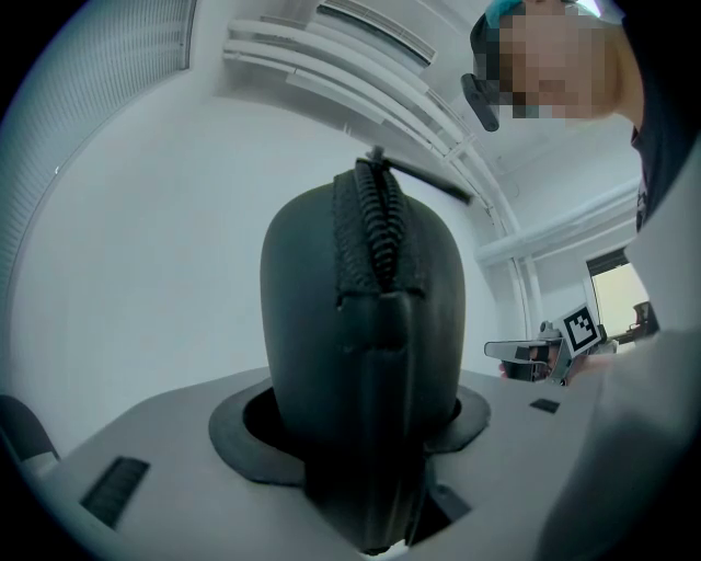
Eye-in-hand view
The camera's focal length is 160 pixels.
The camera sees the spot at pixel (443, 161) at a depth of 1290 millimeters.
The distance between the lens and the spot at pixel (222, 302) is 456 millimeters.
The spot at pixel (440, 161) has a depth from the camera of 1298 millimeters.
